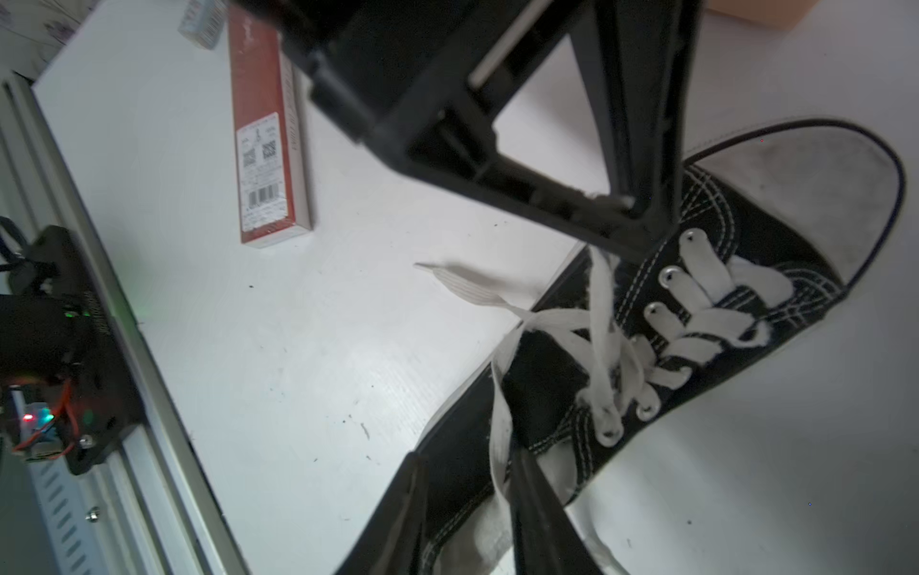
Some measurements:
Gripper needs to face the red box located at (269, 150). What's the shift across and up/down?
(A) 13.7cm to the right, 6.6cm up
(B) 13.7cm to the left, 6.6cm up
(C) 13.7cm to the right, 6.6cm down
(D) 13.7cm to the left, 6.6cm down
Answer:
B
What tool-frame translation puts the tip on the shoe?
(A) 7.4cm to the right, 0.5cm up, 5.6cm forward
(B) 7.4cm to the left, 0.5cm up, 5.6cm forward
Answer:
A
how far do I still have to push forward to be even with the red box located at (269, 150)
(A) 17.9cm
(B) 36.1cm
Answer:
A
